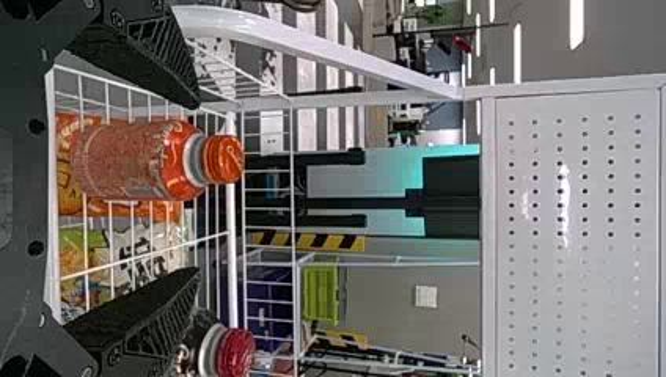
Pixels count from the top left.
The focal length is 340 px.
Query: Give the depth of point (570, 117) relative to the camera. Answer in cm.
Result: 38.0cm from the camera.
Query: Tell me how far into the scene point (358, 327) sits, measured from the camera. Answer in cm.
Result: 214.2cm, roughly.
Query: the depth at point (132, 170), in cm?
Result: Estimated at 25.2cm.
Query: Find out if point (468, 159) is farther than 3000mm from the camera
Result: No.
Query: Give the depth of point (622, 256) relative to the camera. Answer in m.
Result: Its depth is about 0.371m.
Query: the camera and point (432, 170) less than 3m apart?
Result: Yes.
